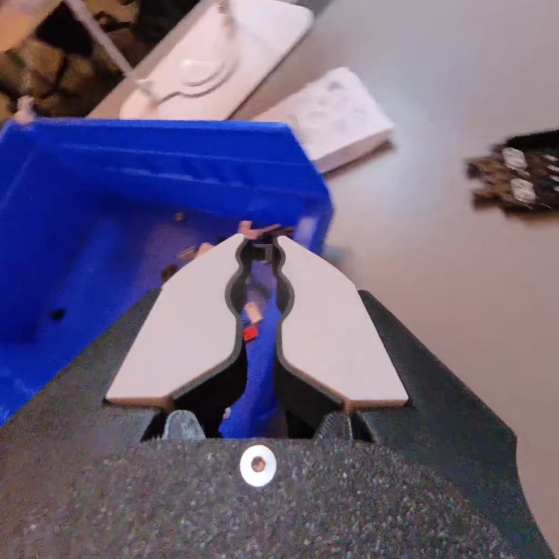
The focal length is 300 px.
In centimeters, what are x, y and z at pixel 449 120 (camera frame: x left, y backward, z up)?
(-13.0, -22.7, 12.3)

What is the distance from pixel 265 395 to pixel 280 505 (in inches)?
4.93

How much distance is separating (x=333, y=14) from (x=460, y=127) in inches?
7.72

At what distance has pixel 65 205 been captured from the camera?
11.83 inches

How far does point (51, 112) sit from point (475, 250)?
2591 mm

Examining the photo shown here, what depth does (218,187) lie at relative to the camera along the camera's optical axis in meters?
0.220

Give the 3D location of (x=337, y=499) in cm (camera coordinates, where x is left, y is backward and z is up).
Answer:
(-0.9, -4.8, -3.3)

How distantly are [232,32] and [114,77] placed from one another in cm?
192.3

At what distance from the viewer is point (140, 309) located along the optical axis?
0.274 ft

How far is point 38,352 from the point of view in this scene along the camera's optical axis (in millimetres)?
289

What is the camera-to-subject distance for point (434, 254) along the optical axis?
0.206 meters

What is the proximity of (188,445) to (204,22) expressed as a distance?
47.8 centimetres

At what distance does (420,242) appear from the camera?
0.691 feet

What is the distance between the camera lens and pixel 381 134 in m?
0.229

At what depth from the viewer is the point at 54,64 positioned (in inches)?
79.68

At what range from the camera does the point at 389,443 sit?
5.9cm

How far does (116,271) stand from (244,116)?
8.14 inches

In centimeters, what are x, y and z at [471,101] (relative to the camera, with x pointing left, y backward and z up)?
(-14.6, -22.6, 13.7)
